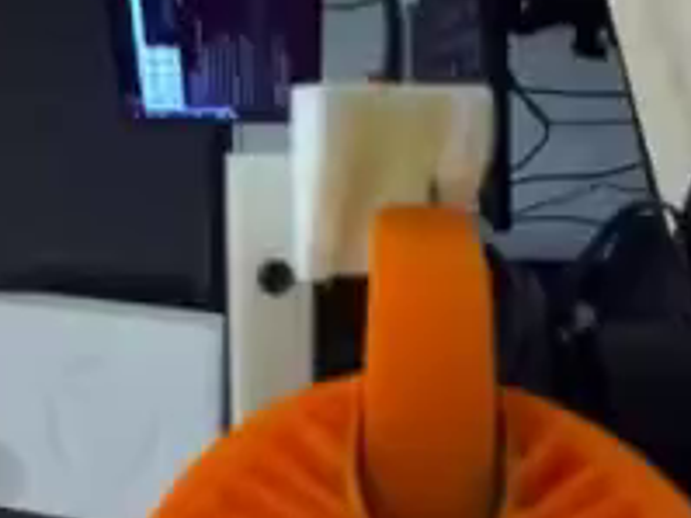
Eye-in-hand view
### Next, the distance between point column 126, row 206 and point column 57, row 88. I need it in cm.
30 cm

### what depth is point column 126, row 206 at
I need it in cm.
244 cm

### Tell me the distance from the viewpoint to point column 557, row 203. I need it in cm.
245 cm

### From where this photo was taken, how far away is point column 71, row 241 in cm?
239 cm

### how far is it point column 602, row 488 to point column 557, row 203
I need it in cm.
232 cm

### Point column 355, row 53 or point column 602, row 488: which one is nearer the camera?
Point column 602, row 488

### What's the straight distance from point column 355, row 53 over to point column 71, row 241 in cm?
63 cm

